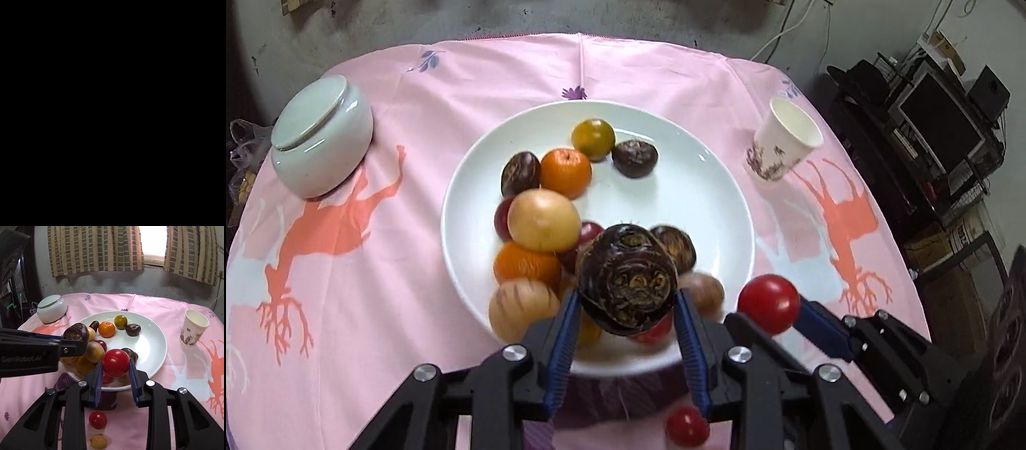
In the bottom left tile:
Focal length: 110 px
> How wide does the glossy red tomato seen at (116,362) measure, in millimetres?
Approximately 28 mm.
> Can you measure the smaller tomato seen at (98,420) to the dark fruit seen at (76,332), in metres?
Approximately 0.138 m.
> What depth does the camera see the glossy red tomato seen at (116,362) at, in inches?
Roughly 4.1 in.
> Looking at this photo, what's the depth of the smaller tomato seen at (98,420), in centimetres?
It's roughly 13.0 cm from the lens.
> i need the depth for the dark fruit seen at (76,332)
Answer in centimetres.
Depth: 13.6 cm.
